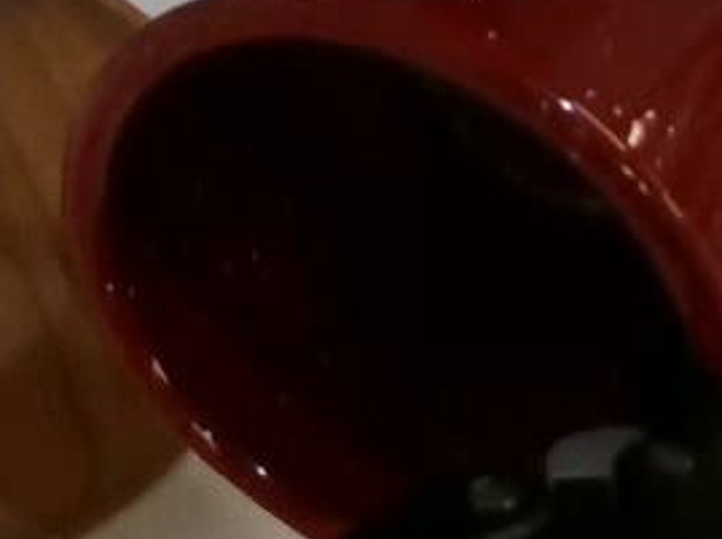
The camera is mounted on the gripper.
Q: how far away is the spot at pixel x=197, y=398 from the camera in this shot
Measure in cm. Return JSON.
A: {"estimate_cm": 21.7}
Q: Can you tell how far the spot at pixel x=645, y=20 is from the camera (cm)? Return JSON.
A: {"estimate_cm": 17.4}
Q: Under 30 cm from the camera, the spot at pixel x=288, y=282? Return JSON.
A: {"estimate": true}
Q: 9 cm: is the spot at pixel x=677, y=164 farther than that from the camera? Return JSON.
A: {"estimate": true}
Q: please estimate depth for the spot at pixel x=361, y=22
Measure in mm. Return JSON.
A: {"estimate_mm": 162}
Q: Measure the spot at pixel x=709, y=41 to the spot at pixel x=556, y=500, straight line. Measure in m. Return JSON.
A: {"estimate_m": 0.065}
